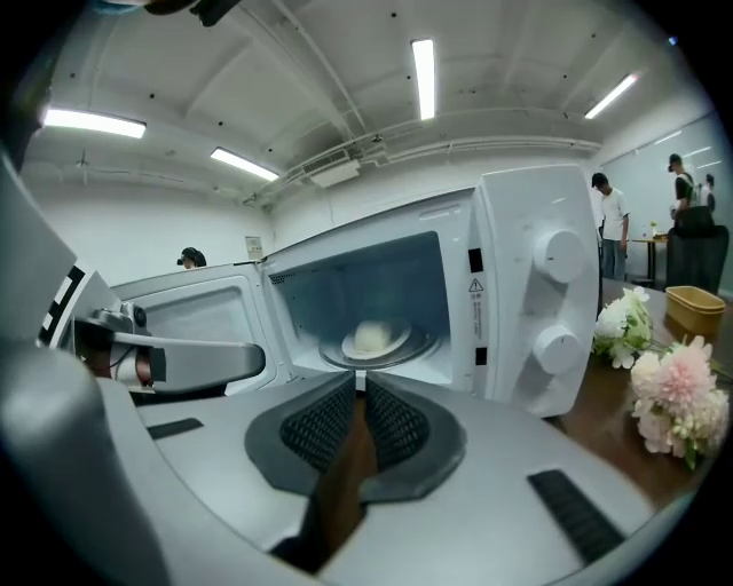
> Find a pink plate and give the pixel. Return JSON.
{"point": null}
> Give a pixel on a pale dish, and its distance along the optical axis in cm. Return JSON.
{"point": [375, 337], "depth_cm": 29.1}
